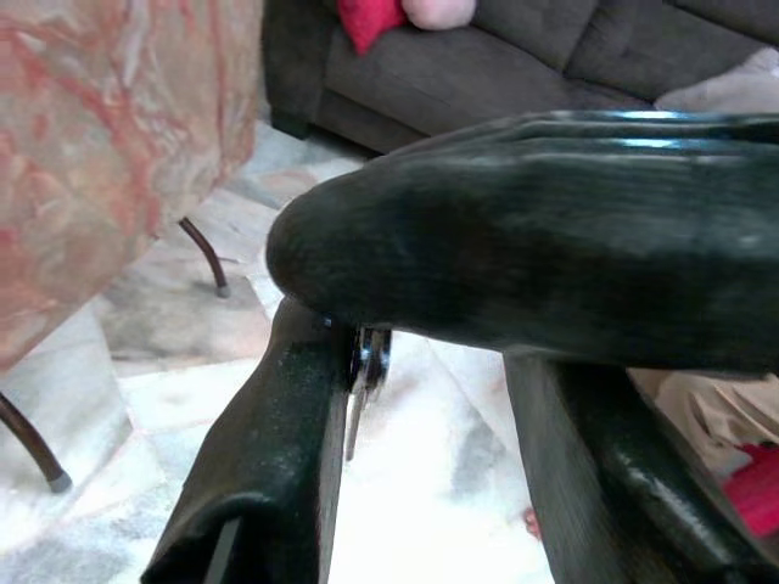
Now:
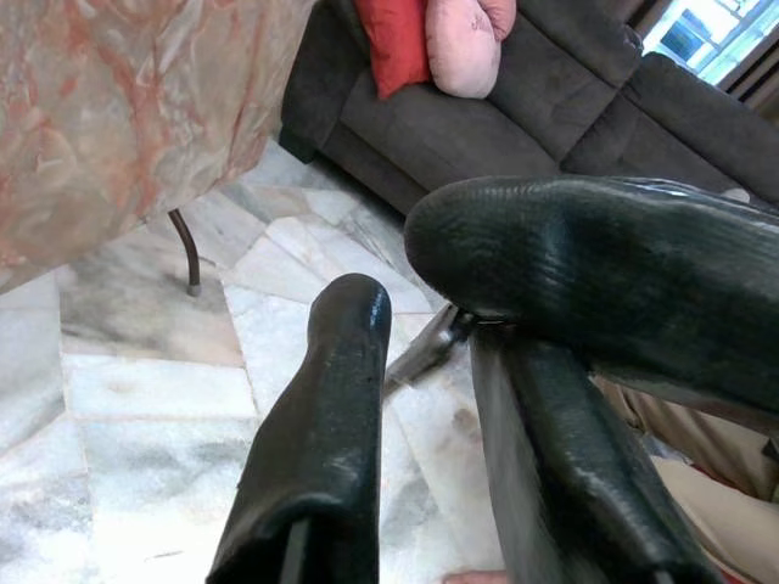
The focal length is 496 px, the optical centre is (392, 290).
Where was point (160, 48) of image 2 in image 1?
[119, 62]
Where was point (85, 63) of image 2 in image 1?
[50, 98]
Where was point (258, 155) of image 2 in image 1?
[250, 143]
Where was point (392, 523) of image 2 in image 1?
[463, 471]
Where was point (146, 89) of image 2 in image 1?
[118, 107]
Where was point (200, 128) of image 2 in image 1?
[183, 132]
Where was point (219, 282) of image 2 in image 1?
[246, 278]
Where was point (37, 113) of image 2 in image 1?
[19, 161]
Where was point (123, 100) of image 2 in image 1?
[98, 124]
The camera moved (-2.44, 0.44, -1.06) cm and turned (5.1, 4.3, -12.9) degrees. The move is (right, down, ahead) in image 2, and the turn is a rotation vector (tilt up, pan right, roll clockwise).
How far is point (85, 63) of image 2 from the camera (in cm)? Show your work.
Match in image 1: (50, 98)
Lens distortion: small
Corrected for the turn = (50, 98) rotated by (-5.1, -4.3, 12.9) degrees = (55, 63)
Shift in x = 55 - 85 = -30 px
Pixels from centre = 55 - 392 = -337 px
Depth = (focal length * move right - pixels from centre * move ahead) / shift = (496 * (-2.44) - (-337) * (-1.06)) / (-30) = (-1210.24 - 357.22) / (-30) = -1567.46 / (-30) = 52.2 cm
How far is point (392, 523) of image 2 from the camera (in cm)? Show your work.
Match in image 1: (463, 471)
Lens distortion: small
Corrected for the turn = (463, 471) rotated by (-5.1, -4.3, 12.9) degrees = (379, 529)
Shift in x = 379 - 392 = -13 px
Pixels from centre = 379 - 392 = -13 px
Depth = (focal length * move right - pixels from centre * move ahead) / shift = (496 * (-2.44) - (-13) * (-1.06)) / (-13) = (-1210.24 - 13.78) / (-13) = -1224.02 / (-13) = 94.2 cm
